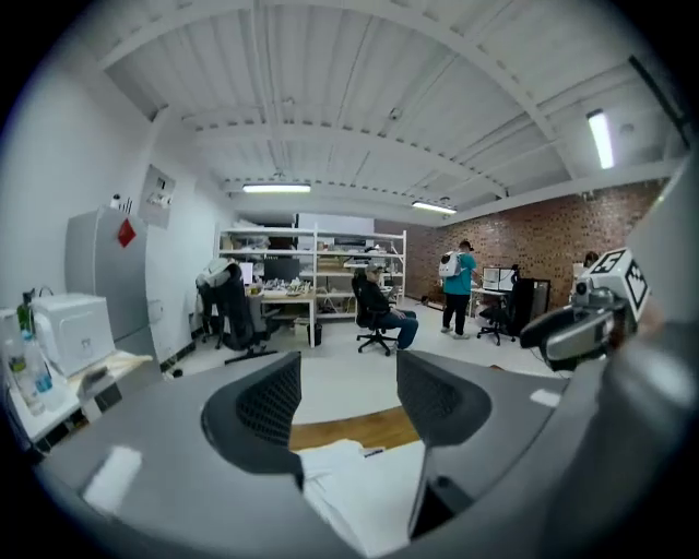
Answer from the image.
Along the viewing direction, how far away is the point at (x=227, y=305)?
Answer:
I'd estimate 1.13 m.
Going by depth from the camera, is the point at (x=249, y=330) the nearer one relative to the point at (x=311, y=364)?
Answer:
yes
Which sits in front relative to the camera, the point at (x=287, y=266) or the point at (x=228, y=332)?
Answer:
The closer one is the point at (x=228, y=332).
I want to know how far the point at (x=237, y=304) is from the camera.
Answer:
About 1.16 m from the camera.
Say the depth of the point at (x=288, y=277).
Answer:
Maybe 2.29 m.
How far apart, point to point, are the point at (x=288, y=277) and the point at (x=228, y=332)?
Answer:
The distance is about 1.24 m.
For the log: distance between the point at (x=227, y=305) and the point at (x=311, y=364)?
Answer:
It comes to 1.03 m.
